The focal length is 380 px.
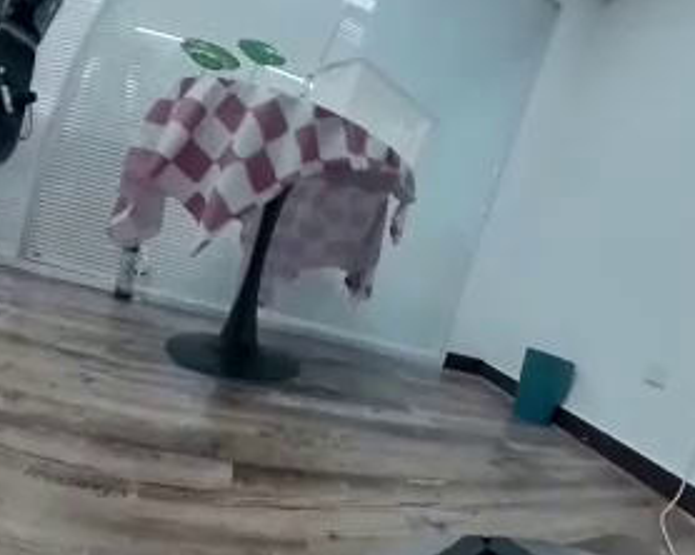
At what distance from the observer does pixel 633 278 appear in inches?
47.46

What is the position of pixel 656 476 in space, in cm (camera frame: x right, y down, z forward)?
(97.8, 63.7, 83.2)

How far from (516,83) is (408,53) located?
65.0cm

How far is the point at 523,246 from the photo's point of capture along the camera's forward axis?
1.99 m

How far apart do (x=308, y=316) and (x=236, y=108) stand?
47.76 inches

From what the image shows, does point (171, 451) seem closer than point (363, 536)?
No

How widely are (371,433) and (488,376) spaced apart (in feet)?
4.18

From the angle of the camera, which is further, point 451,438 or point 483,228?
point 483,228

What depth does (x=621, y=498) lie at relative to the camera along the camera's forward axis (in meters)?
0.75

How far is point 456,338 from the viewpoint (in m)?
2.06

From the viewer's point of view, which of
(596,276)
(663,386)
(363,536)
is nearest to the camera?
(363,536)

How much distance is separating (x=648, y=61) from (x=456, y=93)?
3.287 ft

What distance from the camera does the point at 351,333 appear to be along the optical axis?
1.99 metres

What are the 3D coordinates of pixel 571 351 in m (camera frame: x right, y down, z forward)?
(0.963, 0.302, 1.424)

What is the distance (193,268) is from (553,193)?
183.5 centimetres

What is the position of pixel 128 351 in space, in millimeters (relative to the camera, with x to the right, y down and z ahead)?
(-652, 189, 1111)

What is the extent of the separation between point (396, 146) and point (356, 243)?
1.489 ft

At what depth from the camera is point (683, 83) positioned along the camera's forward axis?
1176 mm

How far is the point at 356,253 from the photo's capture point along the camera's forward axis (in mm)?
1480

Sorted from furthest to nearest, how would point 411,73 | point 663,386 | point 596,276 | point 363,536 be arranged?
point 411,73 → point 596,276 → point 663,386 → point 363,536

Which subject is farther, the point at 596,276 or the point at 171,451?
the point at 596,276

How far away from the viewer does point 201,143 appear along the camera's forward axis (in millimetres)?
903

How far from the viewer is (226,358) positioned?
4.033 feet
